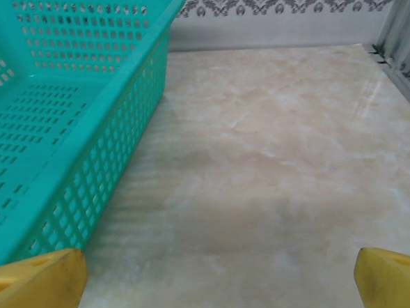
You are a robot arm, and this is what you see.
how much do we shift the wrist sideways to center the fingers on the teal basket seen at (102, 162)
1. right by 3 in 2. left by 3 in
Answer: 2
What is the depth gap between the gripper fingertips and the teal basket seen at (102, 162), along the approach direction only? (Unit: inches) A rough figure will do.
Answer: 4 in
